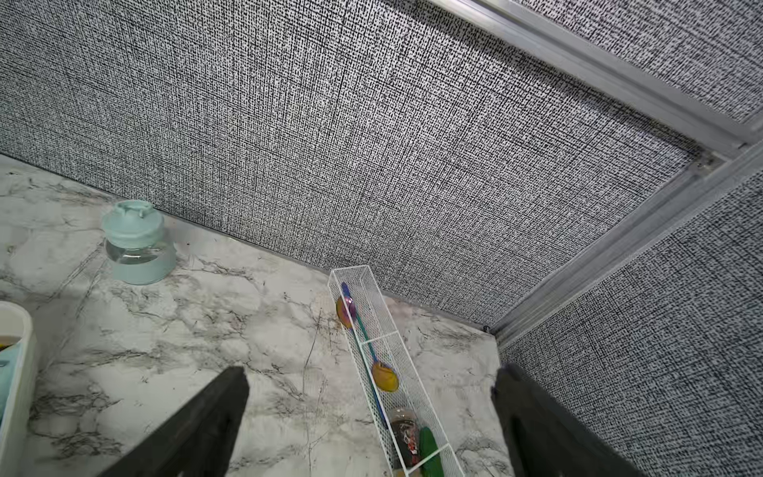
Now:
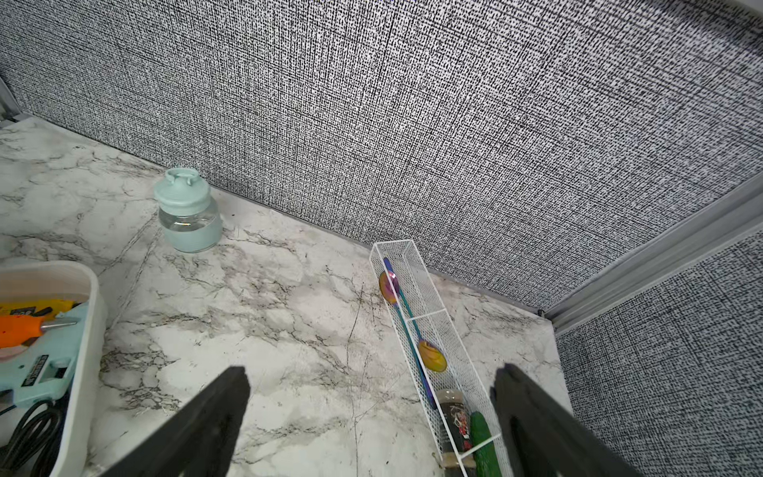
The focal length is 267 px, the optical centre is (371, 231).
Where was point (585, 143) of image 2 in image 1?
[508, 183]
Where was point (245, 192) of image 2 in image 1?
[202, 220]
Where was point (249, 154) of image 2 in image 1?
[207, 183]
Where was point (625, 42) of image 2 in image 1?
[528, 107]
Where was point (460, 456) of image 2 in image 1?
[408, 471]
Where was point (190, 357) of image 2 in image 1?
[135, 396]
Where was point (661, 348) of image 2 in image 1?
[577, 356]
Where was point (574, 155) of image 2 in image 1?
[501, 192]
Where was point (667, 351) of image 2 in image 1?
[582, 358]
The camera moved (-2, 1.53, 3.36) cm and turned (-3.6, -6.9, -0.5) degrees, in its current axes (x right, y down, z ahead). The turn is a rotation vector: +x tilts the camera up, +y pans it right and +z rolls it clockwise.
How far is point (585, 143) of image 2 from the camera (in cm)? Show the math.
Match in image 1: (508, 183)
Lens distortion: small
With the camera's turn undone = (508, 183) rotated by (3.6, 6.9, 0.5) degrees = (554, 163)
Disparity in x = 554 - 585 = -31 px
Pixels from centre = 554 - 371 = 183 px
Depth = (focal length * move right - pixels from centre * move ahead) / disparity = (267 * (-2) - 183 * 3.36) / (-31) = (-534 - 614.88) / (-31) = -1148.88 / (-31) = 37.1 cm
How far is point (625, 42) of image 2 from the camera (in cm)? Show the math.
Match in image 1: (528, 107)
Lens distortion: small, but non-square pixels can throw off triangulation
Depth by eye ~ 29.3 cm
